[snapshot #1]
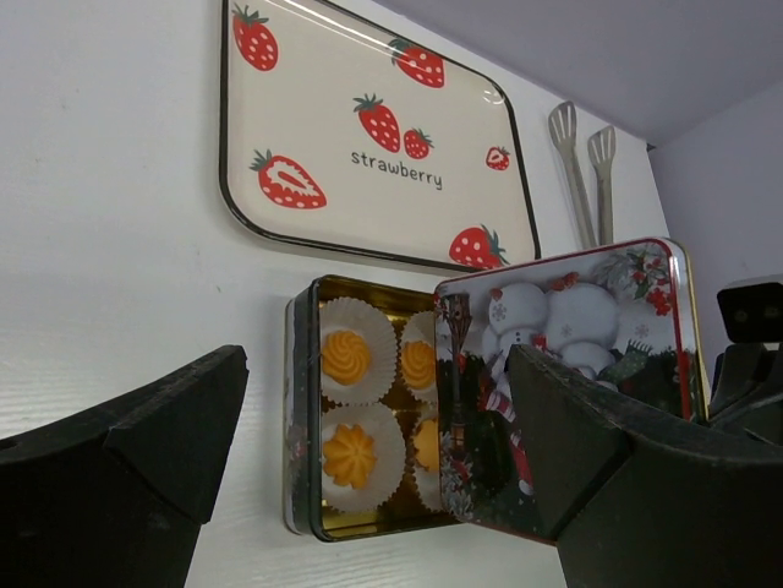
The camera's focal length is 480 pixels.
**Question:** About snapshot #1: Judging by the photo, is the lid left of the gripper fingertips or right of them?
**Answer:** right

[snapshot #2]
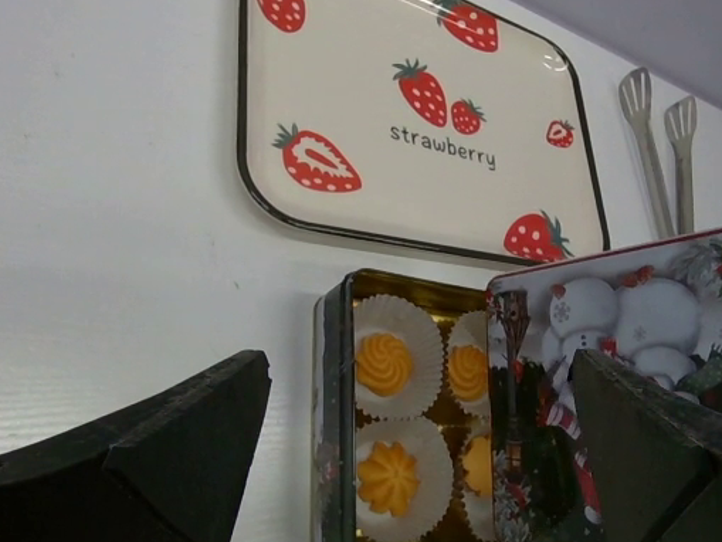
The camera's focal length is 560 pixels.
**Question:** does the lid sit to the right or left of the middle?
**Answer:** right

